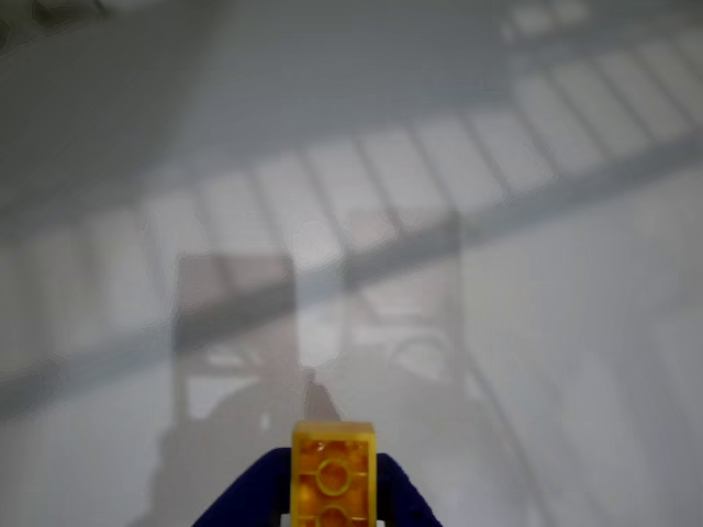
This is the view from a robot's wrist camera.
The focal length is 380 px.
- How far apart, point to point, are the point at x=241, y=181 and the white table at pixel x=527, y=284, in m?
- Around 0.161 metres.
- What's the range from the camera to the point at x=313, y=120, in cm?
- Around 22.7 centimetres.
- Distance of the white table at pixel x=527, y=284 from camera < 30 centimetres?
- Yep.
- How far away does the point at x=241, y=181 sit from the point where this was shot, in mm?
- Around 213 millimetres.
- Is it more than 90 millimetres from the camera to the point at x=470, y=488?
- Yep.
